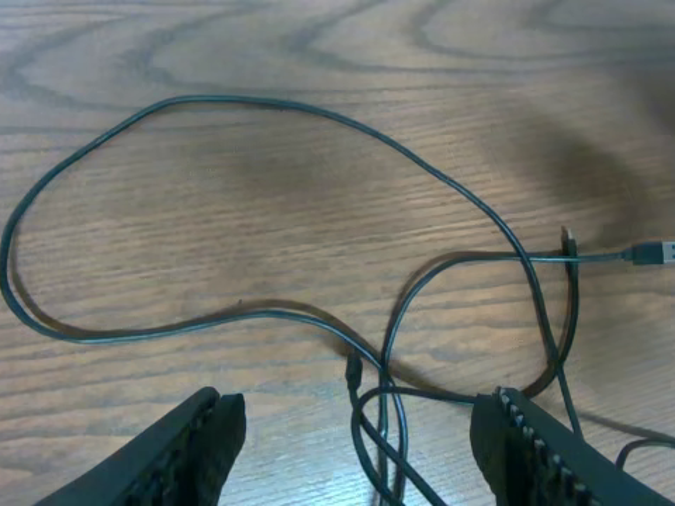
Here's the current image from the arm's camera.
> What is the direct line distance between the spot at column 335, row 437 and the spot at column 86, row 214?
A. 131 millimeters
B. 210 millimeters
B
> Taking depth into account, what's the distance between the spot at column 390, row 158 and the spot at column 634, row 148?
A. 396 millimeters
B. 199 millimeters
B
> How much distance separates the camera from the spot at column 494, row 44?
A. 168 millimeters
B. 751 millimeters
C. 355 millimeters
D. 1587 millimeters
C
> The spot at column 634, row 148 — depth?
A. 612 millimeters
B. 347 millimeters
B
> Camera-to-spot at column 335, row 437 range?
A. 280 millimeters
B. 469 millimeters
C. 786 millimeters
A
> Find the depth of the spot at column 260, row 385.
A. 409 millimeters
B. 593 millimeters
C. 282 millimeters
C
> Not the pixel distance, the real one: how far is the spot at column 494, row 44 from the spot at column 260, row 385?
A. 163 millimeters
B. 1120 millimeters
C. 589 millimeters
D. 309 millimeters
D
